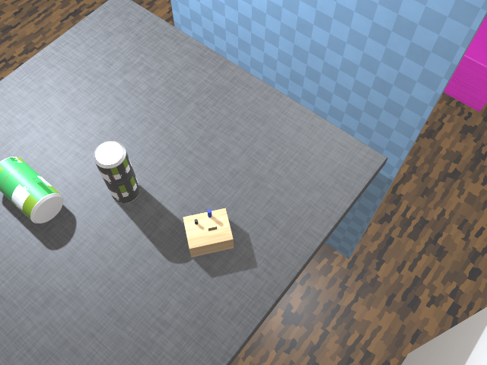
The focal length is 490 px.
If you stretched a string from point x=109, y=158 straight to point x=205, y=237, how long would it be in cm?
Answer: around 20.4 cm
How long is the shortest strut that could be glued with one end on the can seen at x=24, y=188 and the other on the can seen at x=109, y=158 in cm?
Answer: around 8.0 cm
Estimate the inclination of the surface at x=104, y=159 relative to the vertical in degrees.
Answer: around 90°
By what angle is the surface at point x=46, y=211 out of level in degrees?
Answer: around 90°
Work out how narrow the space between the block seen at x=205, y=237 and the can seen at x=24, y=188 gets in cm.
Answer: around 22.0 cm
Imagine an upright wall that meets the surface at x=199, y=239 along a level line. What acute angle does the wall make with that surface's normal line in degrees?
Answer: around 0°
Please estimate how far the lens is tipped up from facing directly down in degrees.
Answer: around 29°
